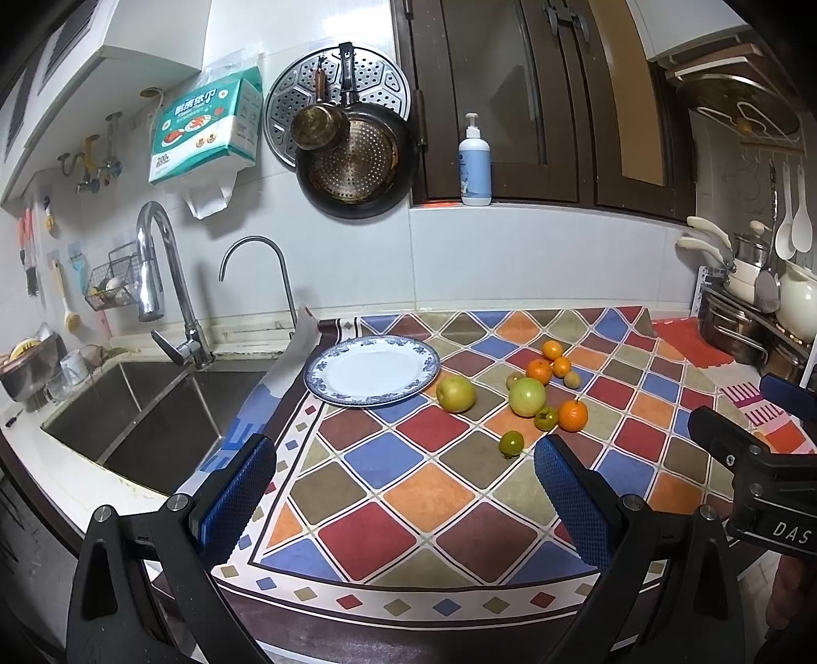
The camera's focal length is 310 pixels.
- Going to the tissue pack after the yellow-green apple, would the gripper head right or left?
A. right
B. left
- B
- When the yellow-green apple is spotted after the tissue pack during a straight side-to-side glance across the photo, toward which side, right or left, is the glance moving?
A. right
B. left
- A
- If you rotated this photo by 180 degrees, would the yellow-green apple be the lower of the two, compared with the pump bottle near (474, 163)?
A. yes
B. no
- B
